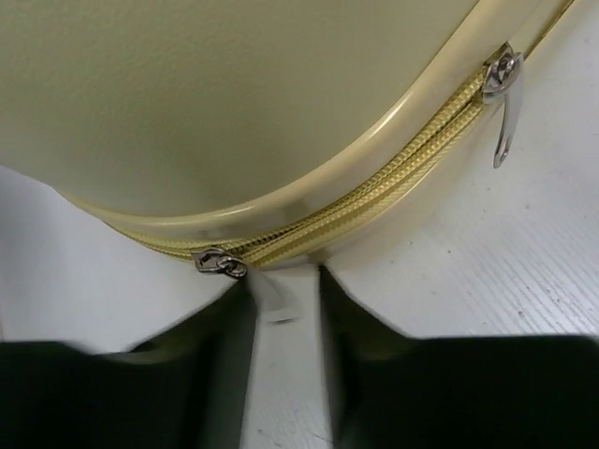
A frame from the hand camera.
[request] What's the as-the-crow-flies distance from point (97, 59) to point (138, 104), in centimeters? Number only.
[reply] 1.1
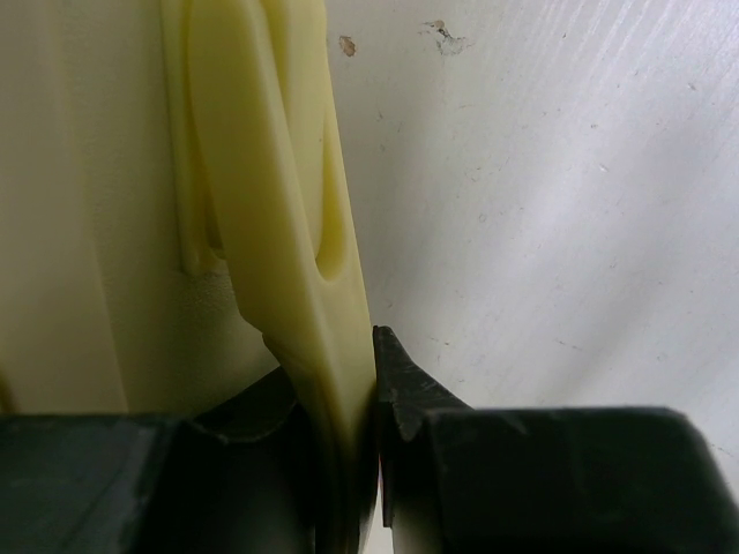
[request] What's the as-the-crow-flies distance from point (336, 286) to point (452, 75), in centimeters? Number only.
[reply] 6.9
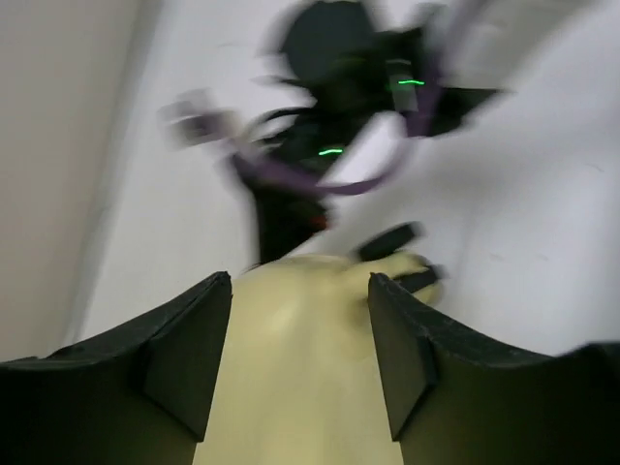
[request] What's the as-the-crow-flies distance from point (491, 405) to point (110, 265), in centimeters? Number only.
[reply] 62.0
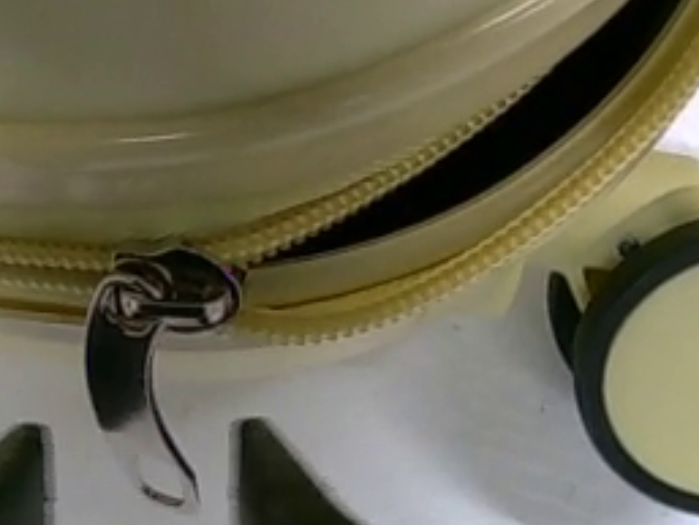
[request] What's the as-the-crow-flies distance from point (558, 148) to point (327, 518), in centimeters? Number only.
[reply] 6.7
